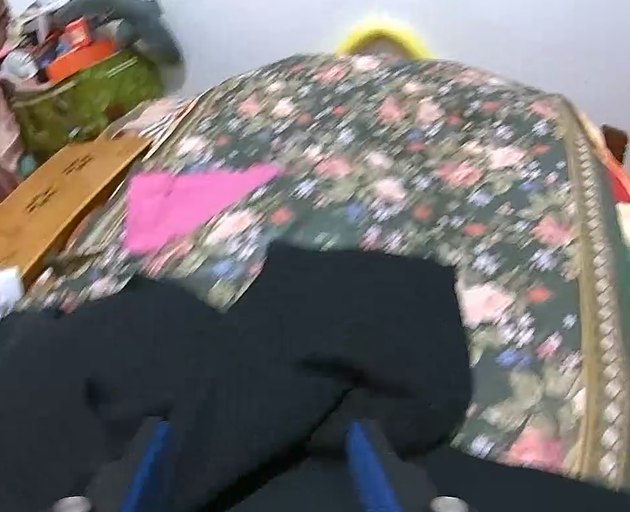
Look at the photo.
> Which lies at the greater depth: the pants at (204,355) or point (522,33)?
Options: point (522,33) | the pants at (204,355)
point (522,33)
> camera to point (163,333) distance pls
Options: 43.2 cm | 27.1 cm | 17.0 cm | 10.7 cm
27.1 cm
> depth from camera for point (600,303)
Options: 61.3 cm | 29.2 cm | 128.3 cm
29.2 cm
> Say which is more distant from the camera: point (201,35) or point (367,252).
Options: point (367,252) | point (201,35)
point (201,35)
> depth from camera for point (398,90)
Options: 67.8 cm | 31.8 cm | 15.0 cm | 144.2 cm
67.8 cm
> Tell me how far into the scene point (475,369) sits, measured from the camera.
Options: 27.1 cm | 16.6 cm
27.1 cm
